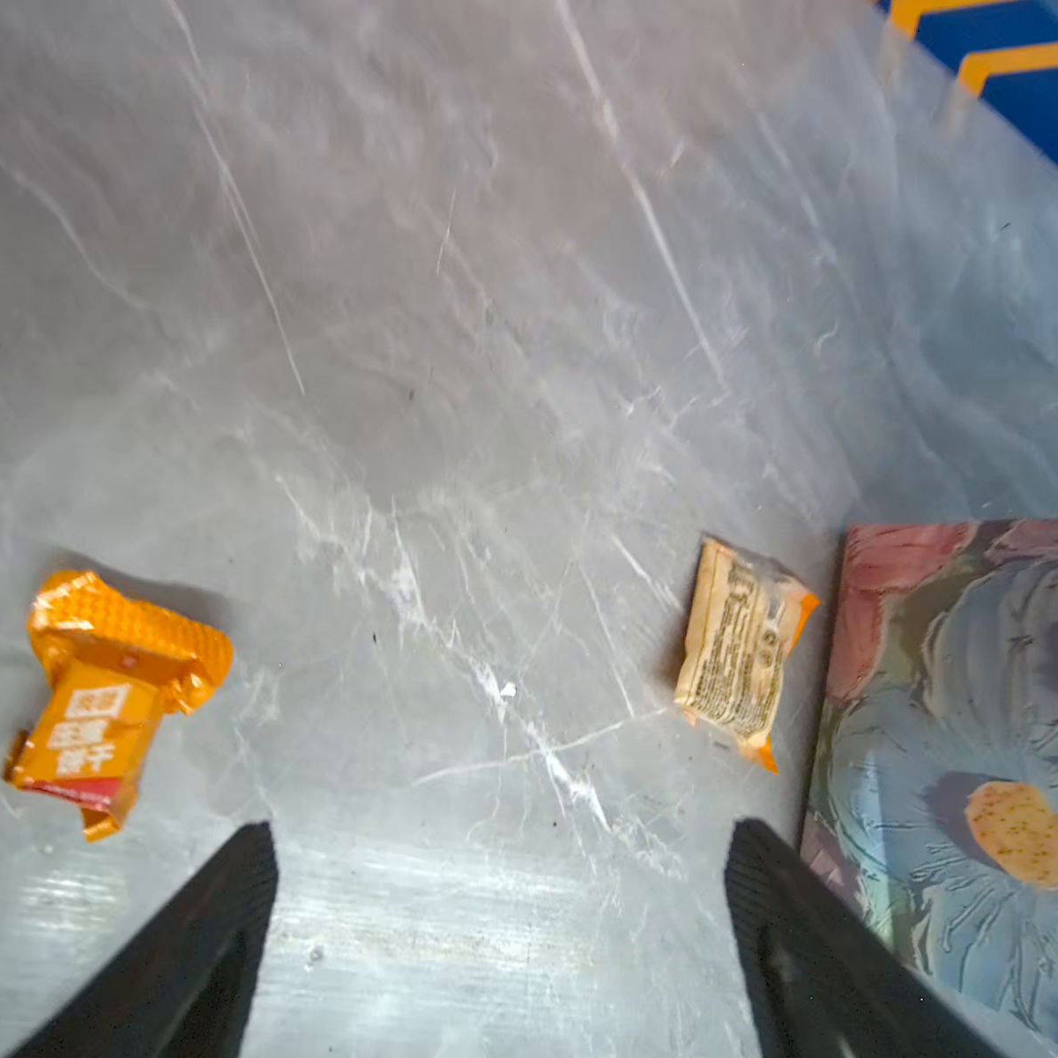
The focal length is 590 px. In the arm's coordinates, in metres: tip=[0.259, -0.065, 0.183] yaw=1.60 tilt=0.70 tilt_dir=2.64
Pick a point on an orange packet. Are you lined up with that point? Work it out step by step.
Orange packet: at (109, 697)
Where the gripper would land, going straight down: (339, 697)
Offset right in the image ≈ -0.081 m
Offset up in the image ≈ 0.007 m
Image right, in the arm's axes = (cos(yaw), sin(yaw)) = (cos(1.60), sin(1.60)) = (-0.029, 1.000)
Image up, in the arm's axes = (-sin(yaw), cos(yaw)) = (-1.000, -0.029)
Move = offset right · image right + offset up · image up = -0.081 · (-0.029, 1.000) + 0.007 · (-1.000, -0.029) = (-0.005, -0.081) m
New position = tip + move = (0.259, -0.065) + (-0.005, -0.081) = (0.254, -0.146) m
Distance to move = √((-0.005)² + (-0.081)²) = 0.081 m
Lined up (within 0.02 m)? 0.081 ≥ 0.02, so no
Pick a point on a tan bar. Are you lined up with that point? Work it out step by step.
Tan bar: at (742, 659)
Where the gripper would land, going straight down: (339, 697)
Offset right in the image ≈ 0.203 m
Offset up in the image ≈ 0.007 m
Image right, in the arm's axes = (cos(yaw), sin(yaw)) = (cos(1.60), sin(1.60)) = (-0.029, 1.000)
Image up, in the arm's axes = (-sin(yaw), cos(yaw)) = (-1.000, -0.029)
Move = offset right · image right + offset up · image up = 0.203 · (-0.029, 1.000) + 0.007 · (-1.000, -0.029) = (-0.013, 0.203) m
New position = tip + move = (0.259, -0.065) + (-0.013, 0.203) = (0.246, 0.138) m
Distance to move = √((-0.013)² + 0.203²) = 0.203 m
Lined up (within 0.02 m)? 0.203 ≥ 0.02, so no
